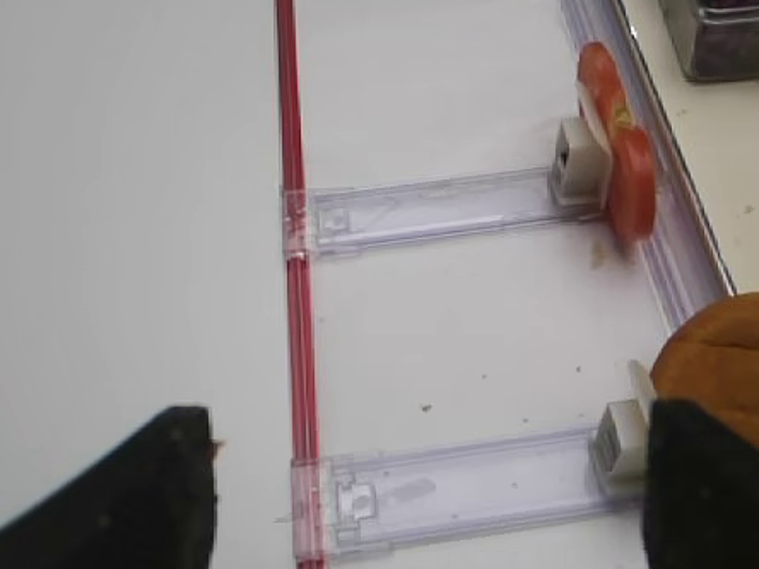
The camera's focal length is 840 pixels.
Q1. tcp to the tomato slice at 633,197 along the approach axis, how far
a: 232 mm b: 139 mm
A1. a

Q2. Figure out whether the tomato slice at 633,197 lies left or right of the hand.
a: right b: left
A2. a

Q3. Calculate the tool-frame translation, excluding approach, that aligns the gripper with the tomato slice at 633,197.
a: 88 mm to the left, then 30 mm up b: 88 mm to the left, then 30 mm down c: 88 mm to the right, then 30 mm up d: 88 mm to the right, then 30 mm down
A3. d

